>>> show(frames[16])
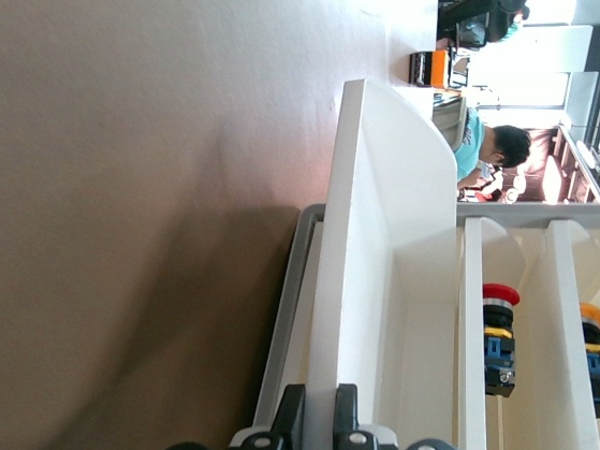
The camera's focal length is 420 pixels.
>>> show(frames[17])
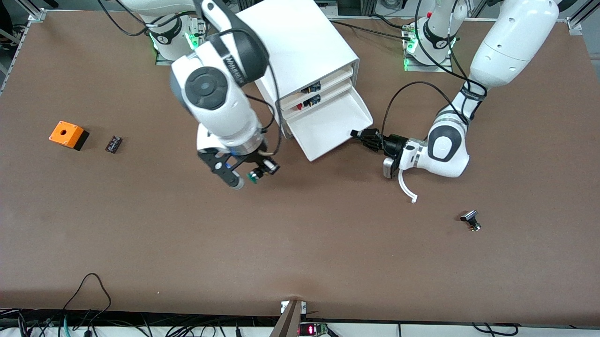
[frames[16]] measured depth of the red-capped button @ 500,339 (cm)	30
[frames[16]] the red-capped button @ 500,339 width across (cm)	2
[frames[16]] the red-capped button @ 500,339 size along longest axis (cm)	8
